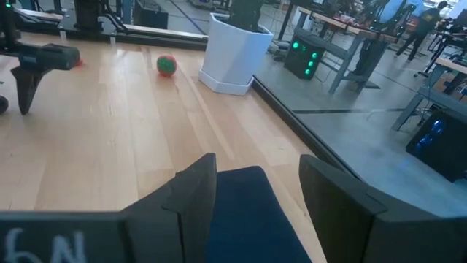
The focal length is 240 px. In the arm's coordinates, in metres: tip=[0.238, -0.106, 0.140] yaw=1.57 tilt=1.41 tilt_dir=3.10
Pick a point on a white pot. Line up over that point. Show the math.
White pot: pixel (237, 46)
Spot straight below the gripper: below the image
Offset right in the image ≈ 0.003 m
Offset up in the image ≈ 0.402 m
Image right, in the arm's axes = (cos(yaw), sin(yaw)) = (cos(1.57), sin(1.57)) = (0.001, 1.000)
Image up, in the arm's axes = (-sin(yaw), cos(yaw)) = (-1.000, 0.001)
Move = offset right * image right + offset up * image up = 0.003 * (0.001, 1.000) + 0.402 * (-1.000, 0.001) = (-0.402, 0.003) m
New position = tip + move = (0.238, -0.106) + (-0.402, 0.003) = (-0.164, -0.103) m
Distance to move = sqrt((-0.402)^2 + 0.003^2) = 0.402 m
Already lined up (within 0.02 m)? 0.402 >= 0.02, so no
